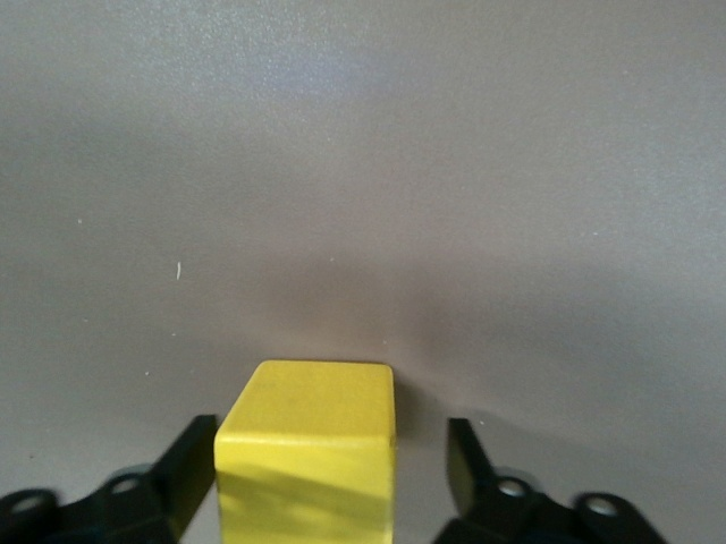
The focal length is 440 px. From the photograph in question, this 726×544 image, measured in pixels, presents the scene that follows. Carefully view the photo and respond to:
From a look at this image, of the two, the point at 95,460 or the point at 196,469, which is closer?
the point at 196,469

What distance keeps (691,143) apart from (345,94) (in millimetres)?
112

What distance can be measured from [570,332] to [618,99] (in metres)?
0.078

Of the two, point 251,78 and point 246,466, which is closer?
point 246,466

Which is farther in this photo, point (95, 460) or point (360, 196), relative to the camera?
point (95, 460)

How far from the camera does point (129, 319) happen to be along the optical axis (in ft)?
0.538

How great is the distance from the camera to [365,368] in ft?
0.521

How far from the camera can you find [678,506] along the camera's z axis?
167 millimetres

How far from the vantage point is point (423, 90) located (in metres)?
0.140

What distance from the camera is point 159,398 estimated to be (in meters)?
0.171

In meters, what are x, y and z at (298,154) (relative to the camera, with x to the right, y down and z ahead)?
(-0.022, -0.040, 0.147)

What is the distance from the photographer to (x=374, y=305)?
0.157 m

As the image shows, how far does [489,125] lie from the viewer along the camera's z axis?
5.56 inches

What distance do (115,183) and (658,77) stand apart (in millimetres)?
182

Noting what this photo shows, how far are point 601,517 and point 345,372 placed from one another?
0.087 meters

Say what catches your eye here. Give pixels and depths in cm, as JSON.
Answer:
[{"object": "yellow block", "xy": [307, 442], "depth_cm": 12.0}]

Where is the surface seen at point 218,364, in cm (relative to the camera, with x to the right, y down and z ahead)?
(-5.6, 3.4, 16.6)

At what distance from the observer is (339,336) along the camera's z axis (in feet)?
0.527
